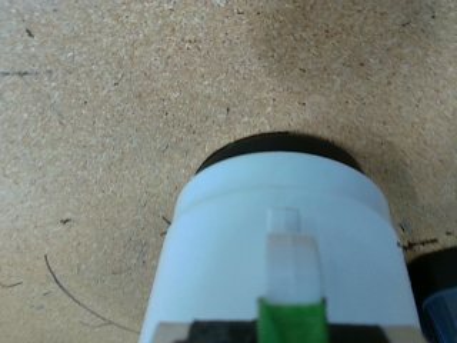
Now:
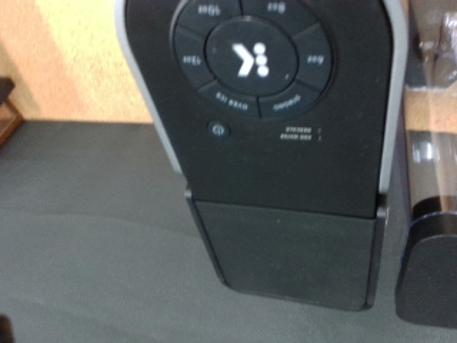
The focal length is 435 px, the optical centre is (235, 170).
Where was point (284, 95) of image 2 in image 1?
out of view
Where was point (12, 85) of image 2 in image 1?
out of view
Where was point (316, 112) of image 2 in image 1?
out of view
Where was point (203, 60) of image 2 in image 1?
out of view
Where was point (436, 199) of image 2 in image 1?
out of view
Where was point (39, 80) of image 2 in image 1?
out of view
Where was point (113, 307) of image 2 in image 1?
out of view
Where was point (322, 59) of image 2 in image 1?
out of view
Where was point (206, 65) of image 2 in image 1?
out of view
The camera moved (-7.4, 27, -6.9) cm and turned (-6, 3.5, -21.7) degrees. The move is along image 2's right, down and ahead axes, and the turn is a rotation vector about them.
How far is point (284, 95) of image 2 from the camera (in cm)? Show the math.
Same point in image 1: out of view, so can't triangulate
Depth ≈ 18.9 cm
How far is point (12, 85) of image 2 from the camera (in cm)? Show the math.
Same point in image 1: out of view, so can't triangulate
Depth ≈ 70.5 cm
